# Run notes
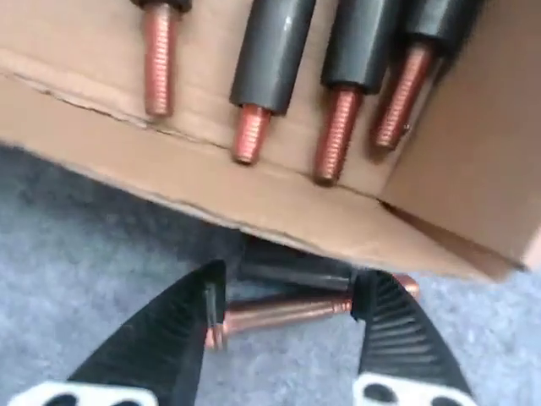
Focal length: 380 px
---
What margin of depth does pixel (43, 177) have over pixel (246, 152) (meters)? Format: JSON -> {"answer_m": 0.024}
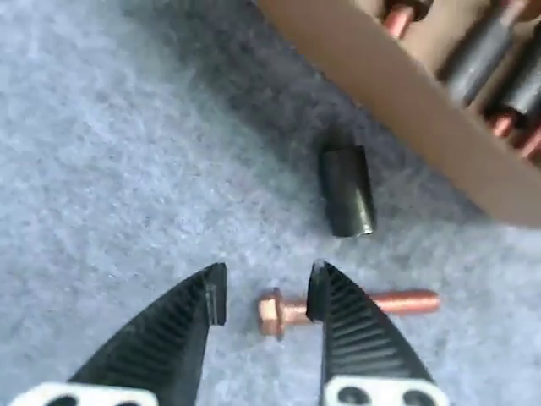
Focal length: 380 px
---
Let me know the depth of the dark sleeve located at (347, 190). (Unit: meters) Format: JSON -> {"answer_m": 0.152}
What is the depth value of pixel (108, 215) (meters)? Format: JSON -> {"answer_m": 0.160}
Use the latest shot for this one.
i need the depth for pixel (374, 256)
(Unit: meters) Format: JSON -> {"answer_m": 0.157}
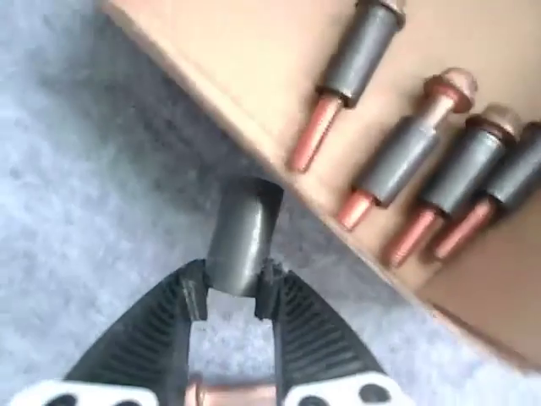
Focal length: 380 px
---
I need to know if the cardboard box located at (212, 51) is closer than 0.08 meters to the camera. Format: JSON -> {"answer": false}
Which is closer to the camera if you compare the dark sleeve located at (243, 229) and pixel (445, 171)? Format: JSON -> {"answer": "dark sleeve located at (243, 229)"}
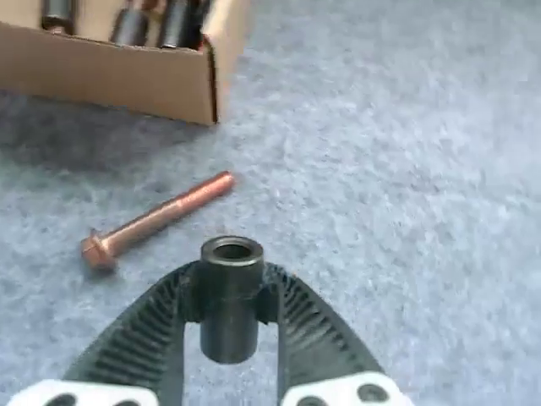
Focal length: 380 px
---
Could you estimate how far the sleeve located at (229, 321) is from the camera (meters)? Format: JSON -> {"answer_m": 0.112}
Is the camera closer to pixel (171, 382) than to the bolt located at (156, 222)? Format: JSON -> {"answer": true}
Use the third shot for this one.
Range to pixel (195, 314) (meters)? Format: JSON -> {"answer_m": 0.111}
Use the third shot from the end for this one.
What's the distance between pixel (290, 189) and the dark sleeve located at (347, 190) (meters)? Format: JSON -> {"answer_m": 0.024}
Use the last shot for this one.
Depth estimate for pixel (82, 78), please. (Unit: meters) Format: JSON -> {"answer_m": 0.168}
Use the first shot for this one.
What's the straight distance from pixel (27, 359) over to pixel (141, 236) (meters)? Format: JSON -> {"answer_m": 0.066}
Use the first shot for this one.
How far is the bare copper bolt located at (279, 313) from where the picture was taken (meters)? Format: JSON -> {"answer_m": 0.125}
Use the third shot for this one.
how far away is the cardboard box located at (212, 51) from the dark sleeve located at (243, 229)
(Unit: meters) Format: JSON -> {"answer_m": 0.073}
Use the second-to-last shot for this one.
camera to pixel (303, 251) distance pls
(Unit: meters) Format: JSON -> {"answer_m": 0.157}
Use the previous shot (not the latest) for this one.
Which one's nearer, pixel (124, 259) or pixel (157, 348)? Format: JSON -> {"answer": "pixel (157, 348)"}
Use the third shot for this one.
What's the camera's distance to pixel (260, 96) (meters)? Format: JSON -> {"answer_m": 0.150}
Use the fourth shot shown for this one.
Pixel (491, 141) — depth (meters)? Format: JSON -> {"answer_m": 0.199}
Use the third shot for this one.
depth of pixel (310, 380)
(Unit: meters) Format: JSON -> {"answer_m": 0.080}
